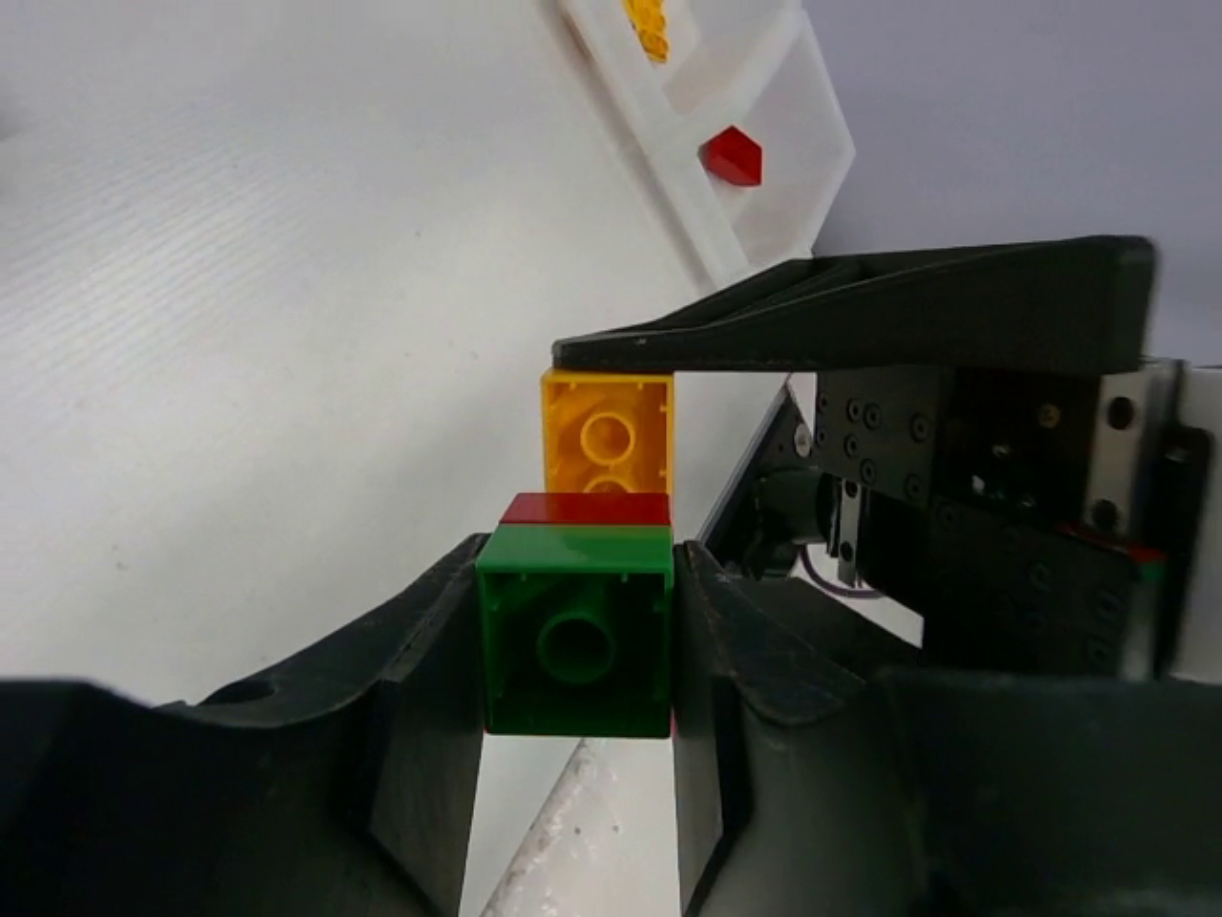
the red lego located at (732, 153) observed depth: 54.5 centimeters
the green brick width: 3.0 centimeters
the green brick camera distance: 12.3 centimeters
